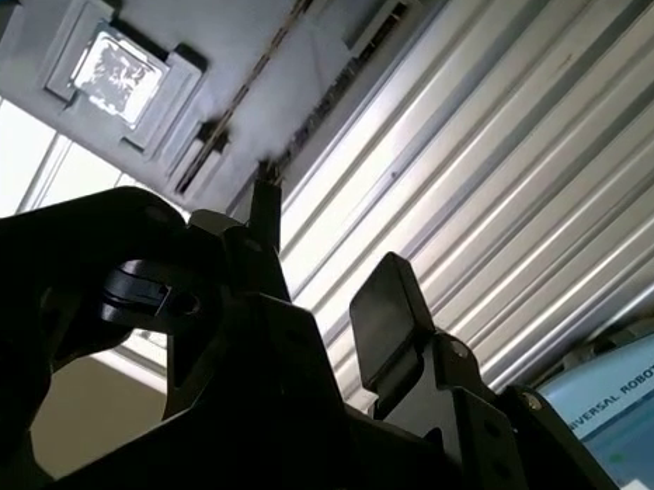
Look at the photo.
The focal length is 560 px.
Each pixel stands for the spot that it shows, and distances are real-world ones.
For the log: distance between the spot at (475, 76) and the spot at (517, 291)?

around 5 inches

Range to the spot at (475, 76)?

around 11 inches

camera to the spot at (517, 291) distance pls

around 14 inches

